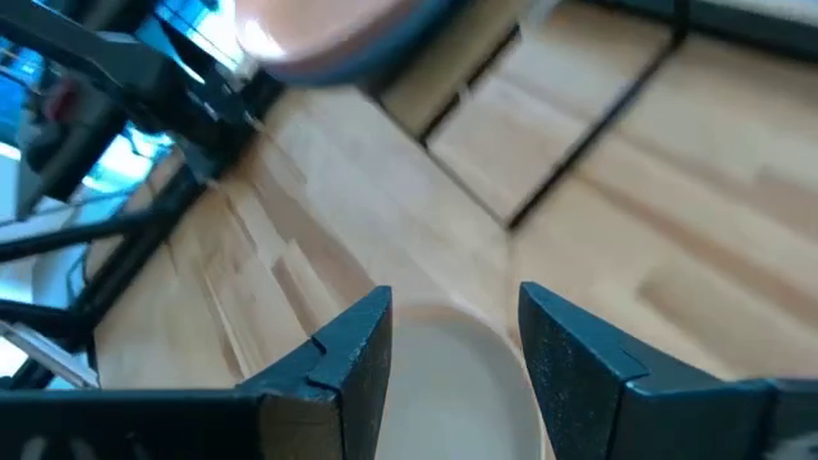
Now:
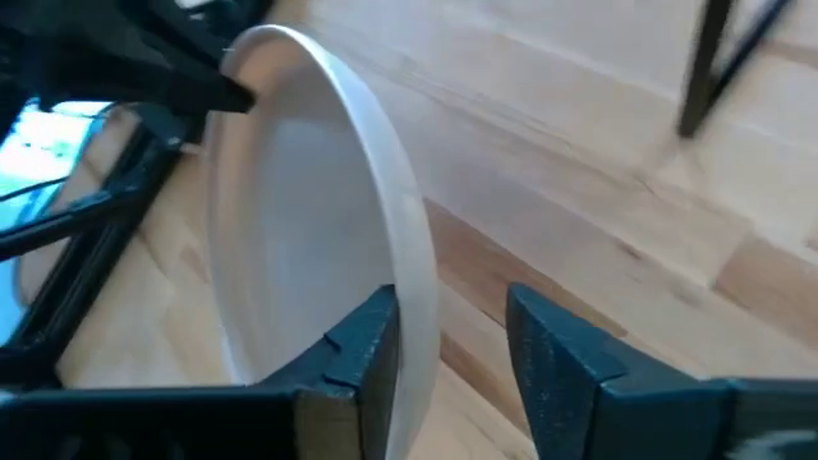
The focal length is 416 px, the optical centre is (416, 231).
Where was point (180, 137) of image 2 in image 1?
[207, 174]
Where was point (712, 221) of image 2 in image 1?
[510, 295]
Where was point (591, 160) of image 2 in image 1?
[449, 236]
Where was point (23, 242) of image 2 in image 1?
[86, 236]
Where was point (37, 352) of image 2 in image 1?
[84, 317]
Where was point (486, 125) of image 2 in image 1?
[393, 199]
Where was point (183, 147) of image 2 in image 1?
[208, 182]
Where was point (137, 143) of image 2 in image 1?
[180, 174]
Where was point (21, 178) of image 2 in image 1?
[106, 186]
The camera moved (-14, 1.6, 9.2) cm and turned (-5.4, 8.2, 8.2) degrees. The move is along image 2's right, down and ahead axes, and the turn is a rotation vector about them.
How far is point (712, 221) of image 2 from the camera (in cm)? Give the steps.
Same point in image 1: (510, 295)
Lens distortion: small
Without the rotation = (510, 295) rotated by (5.4, -8.2, -8.2) degrees = (454, 245)
Disparity in x = 454 - 712 = -258 px
Pixels from centre = 454 - 416 = 38 px
Depth = (focal length · move right - pixels from centre · move ahead) / disparity = (416 · (-14) - 38 · 9.2) / (-258) = (-5824 - 349.6) / (-258) = -6173.6 / (-258) = 23.9 cm
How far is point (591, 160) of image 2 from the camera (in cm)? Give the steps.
Same point in image 1: (449, 236)
Lens distortion: small
Without the rotation = (449, 236) rotated by (5.4, -8.2, -8.2) degrees = (387, 196)
Disparity in x = 387 - 591 = -204 px
Pixels from centre = 387 - 416 = -29 px
Depth = (focal length · move right - pixels from centre · move ahead) / disparity = (416 · (-14) - (-29) · 9.2) / (-204) = (-5824 - (-266.8)) / (-204) = -5557.2 / (-204) = 27.2 cm
